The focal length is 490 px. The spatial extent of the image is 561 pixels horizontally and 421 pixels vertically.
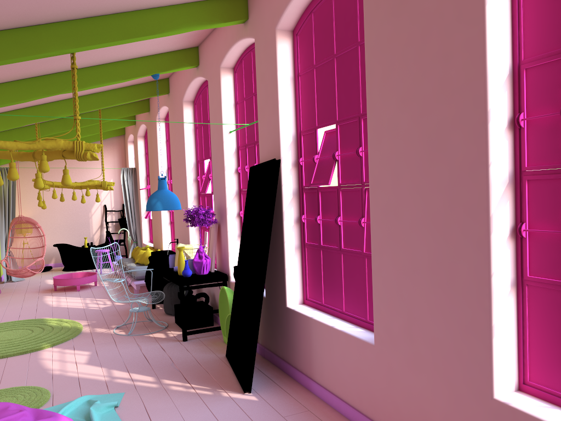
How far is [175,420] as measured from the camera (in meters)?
4.09

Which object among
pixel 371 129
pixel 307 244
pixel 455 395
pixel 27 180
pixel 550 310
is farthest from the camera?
pixel 27 180

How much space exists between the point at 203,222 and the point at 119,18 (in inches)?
108

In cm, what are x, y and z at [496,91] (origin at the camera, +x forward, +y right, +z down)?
(261, 116, -67)

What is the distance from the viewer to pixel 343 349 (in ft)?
13.3

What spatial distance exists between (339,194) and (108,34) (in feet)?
9.24

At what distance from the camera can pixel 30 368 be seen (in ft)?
18.2

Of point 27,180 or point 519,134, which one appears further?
point 27,180

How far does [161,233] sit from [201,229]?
240 centimetres

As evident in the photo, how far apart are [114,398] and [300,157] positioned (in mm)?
2945

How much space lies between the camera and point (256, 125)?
601 centimetres

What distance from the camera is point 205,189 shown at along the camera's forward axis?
25.9 ft

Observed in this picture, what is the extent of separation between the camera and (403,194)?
3.25 m

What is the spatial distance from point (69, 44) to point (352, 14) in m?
2.73

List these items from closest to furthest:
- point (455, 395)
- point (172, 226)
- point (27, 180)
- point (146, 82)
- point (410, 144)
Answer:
point (455, 395), point (410, 144), point (146, 82), point (172, 226), point (27, 180)

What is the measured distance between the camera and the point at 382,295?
11.5 feet

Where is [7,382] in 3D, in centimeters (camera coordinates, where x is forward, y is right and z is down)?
(512, -288, 175)

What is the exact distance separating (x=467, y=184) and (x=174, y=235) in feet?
27.6

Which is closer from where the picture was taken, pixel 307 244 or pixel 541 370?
pixel 541 370

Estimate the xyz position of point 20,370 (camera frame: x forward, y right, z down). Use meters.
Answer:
(5.46, -2.92, 1.74)

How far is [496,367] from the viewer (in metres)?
2.67

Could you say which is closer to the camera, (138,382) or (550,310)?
(550,310)

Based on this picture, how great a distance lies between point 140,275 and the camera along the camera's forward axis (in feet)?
30.6
